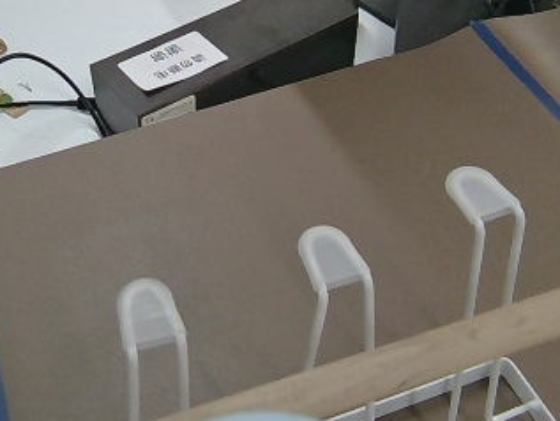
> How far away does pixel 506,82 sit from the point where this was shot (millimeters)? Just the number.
595
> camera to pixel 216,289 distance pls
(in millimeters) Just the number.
471
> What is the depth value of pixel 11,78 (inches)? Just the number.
29.3
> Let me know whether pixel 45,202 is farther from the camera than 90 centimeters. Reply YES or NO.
NO.
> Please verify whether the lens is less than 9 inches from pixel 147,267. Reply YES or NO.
NO.
